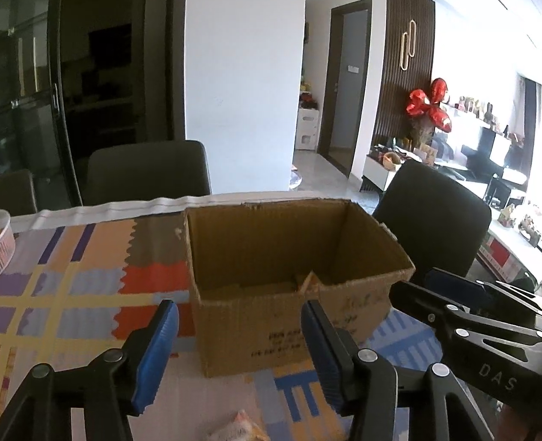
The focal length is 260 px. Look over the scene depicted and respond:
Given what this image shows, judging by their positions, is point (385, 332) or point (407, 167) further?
point (407, 167)

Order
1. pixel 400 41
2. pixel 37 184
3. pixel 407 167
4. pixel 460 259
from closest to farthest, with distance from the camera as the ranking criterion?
pixel 460 259, pixel 407 167, pixel 37 184, pixel 400 41

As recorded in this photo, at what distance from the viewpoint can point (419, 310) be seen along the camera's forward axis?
0.418 ft

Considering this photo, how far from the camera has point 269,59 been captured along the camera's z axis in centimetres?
116.0

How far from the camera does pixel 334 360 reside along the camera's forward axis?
0.076 m

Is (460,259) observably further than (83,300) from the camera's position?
Yes

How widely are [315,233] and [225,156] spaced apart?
3.655 feet

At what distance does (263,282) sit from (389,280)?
0.683 feet

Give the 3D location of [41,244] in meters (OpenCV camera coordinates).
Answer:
(-0.503, 0.045, 0.416)

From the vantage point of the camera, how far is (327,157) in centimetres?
349.5

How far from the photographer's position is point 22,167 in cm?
111.0

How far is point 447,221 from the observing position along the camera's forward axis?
64.7cm

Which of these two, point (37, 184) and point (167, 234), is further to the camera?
point (37, 184)

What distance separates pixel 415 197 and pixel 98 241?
86.9 centimetres

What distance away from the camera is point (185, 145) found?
0.714 metres

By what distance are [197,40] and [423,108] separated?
7.079ft

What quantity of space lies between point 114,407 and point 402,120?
2873 mm

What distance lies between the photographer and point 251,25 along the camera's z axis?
1.040 metres

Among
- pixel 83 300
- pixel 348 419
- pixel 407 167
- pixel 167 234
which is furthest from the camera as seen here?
pixel 407 167

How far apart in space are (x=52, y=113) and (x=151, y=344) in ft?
5.380

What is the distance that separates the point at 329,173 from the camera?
298.7cm

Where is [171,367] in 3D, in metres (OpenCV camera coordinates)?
(-0.119, 0.180, 0.271)

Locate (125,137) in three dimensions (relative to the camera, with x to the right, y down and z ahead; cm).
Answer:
(-109.1, -65.5, 172.3)
